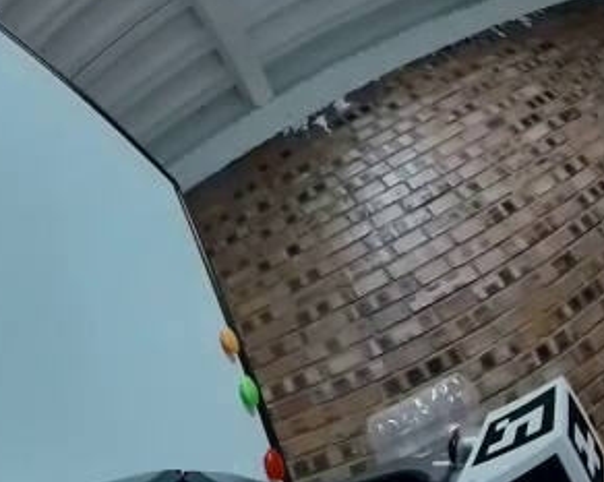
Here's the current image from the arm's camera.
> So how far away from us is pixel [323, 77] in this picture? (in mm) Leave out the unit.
1588
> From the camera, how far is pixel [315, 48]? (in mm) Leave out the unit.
1720
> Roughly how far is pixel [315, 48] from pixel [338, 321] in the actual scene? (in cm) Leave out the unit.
146.8
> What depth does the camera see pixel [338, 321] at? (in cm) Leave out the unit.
100.2
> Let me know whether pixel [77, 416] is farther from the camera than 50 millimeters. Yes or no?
Yes
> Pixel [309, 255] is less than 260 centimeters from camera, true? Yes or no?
Yes
